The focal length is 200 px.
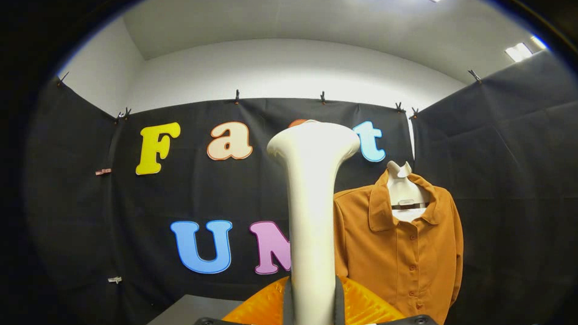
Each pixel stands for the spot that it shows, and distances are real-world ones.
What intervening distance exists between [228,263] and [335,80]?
142.8 cm

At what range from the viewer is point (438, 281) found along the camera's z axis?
1.092 feet

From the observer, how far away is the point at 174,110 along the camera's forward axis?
0.985m

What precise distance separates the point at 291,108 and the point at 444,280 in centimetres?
114.6

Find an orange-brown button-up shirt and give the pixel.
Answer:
(407, 249)

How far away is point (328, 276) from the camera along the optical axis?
0.103m

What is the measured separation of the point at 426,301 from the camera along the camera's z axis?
1.016 ft

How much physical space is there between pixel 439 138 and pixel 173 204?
152.9 centimetres

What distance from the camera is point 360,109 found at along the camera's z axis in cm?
119.5

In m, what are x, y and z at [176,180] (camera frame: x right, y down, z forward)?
(-0.562, 0.078, 0.875)

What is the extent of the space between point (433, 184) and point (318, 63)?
4.091 feet

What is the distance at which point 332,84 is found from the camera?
1.256 m

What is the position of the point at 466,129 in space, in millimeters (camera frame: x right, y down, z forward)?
(909, -250, 725)

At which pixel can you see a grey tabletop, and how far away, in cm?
(188, 319), 33.0 cm

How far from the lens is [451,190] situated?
81.1 centimetres

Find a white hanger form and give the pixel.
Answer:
(402,188)

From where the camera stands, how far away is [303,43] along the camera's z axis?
4.593ft

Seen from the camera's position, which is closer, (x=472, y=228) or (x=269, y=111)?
(x=472, y=228)

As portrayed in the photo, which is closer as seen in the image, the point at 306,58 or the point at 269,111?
the point at 269,111

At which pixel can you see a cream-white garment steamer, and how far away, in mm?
(310,219), 127 mm

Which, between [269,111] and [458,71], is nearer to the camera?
[269,111]
